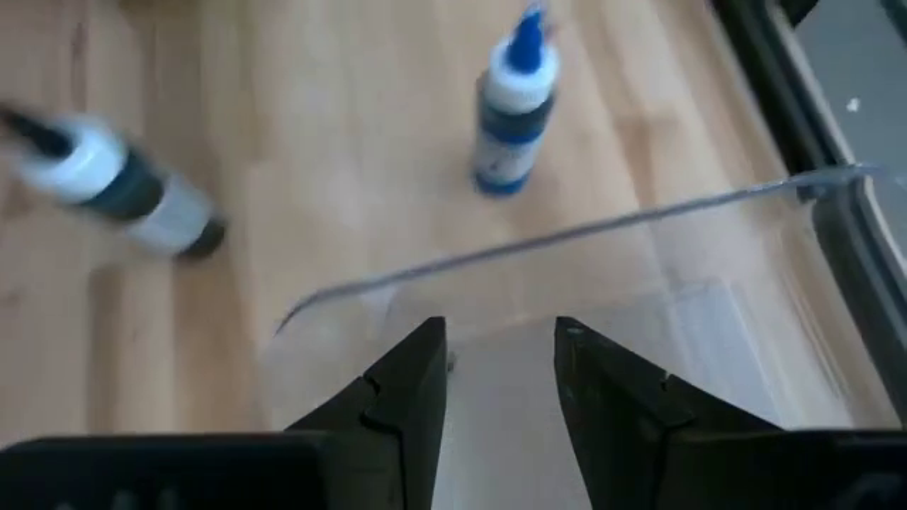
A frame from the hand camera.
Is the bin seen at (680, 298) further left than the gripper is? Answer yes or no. no
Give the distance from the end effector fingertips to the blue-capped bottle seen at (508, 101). 11.2 centimetres away.
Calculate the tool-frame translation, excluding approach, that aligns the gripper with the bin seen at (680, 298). Shift 11.1 centimetres right and 5.4 centimetres down.
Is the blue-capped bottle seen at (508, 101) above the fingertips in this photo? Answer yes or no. Yes.
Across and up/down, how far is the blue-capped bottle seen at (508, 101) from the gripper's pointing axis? Shift 0.9 centimetres right and 4.9 centimetres up.
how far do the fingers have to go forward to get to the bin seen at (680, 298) Something like 13.2 centimetres.
